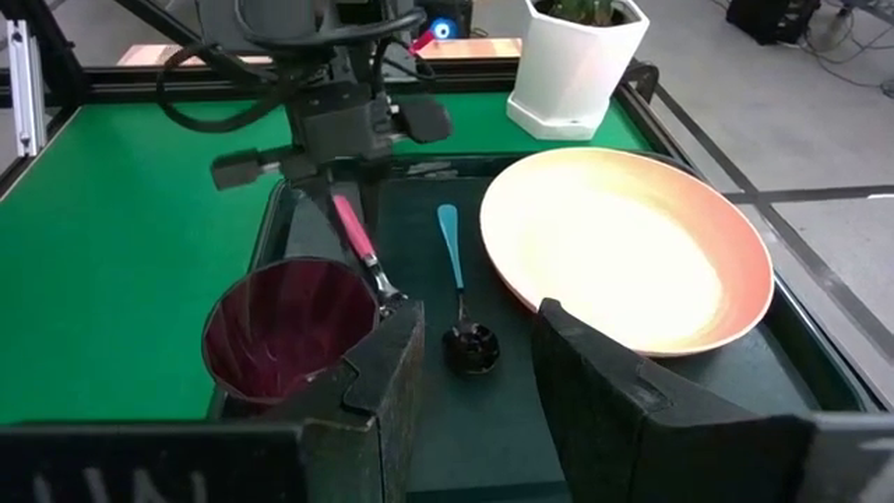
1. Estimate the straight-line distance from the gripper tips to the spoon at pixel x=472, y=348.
9.3 inches
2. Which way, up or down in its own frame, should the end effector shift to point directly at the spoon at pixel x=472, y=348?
down
